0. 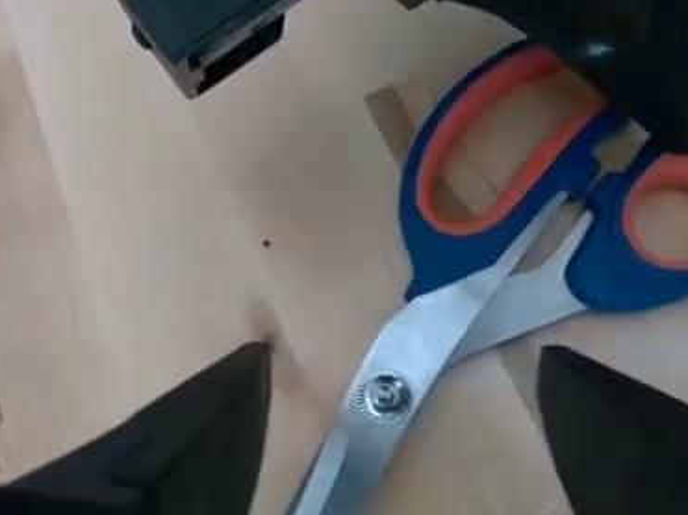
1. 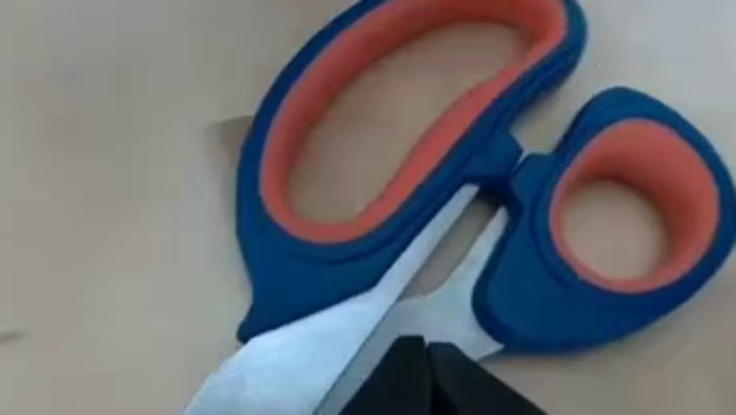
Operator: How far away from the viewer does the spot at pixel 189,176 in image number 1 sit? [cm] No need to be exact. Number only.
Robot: 11
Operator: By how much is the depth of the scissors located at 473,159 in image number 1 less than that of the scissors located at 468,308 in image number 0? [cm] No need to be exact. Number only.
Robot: 3
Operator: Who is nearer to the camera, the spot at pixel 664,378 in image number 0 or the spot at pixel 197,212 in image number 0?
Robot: spot at pixel 664,378 in image number 0
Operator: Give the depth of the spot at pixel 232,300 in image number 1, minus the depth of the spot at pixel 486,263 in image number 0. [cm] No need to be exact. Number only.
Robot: -4
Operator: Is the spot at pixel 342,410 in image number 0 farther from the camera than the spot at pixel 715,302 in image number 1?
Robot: yes
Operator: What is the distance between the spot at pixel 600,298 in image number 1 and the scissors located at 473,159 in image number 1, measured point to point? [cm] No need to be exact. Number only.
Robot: 3
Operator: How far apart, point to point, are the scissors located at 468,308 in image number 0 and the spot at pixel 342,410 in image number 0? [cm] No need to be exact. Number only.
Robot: 4
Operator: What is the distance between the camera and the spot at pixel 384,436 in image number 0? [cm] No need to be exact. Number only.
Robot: 14
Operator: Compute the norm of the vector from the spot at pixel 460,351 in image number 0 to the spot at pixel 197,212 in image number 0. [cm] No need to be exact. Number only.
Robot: 8
